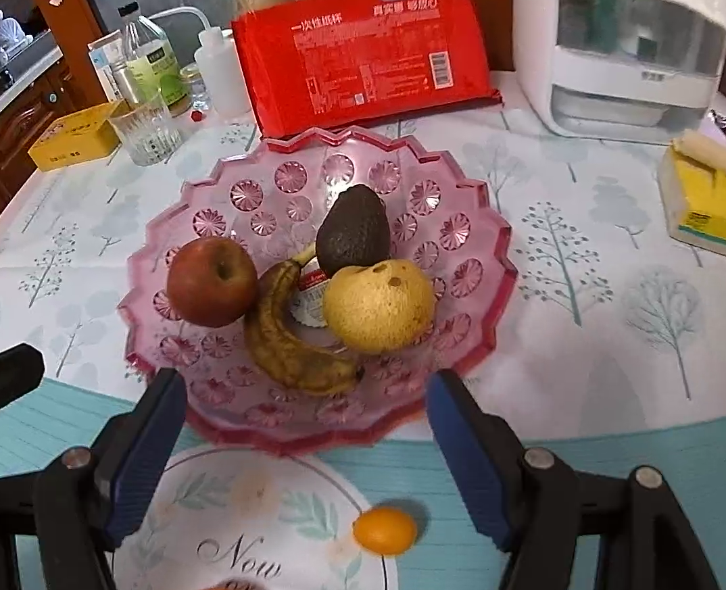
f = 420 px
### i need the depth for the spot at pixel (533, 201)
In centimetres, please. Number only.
36.7

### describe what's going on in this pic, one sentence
A two-fingered gripper is held over a table with a patterned cloth, facing a scalloped bowl of fruit with household items behind it.

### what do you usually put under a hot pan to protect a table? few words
a trivet or heat mat

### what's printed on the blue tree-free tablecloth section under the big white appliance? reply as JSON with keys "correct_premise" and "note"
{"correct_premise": false, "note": "the cloth by the white appliance is white with printed trees, not blue and tree-free"}

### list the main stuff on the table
fruit, bowl, plate, glass, bottles, boxes, red package

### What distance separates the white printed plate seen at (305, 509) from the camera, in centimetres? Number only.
24.0

